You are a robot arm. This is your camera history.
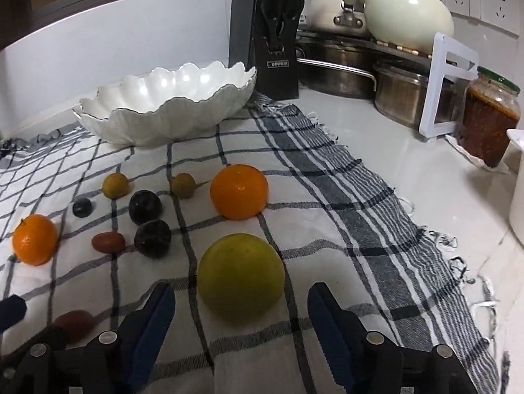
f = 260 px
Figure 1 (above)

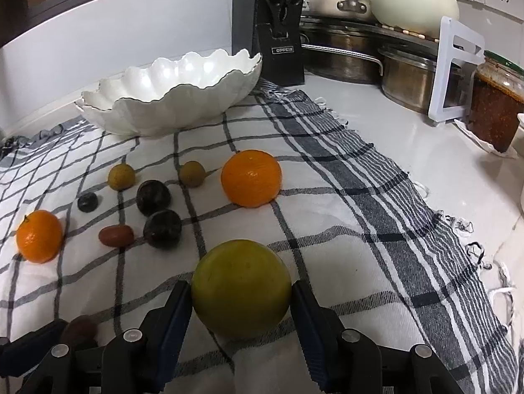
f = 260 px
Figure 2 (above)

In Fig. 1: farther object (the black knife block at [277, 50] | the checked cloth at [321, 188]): the black knife block
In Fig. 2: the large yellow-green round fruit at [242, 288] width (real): 0.04m
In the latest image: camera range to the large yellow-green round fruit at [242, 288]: 0.10m
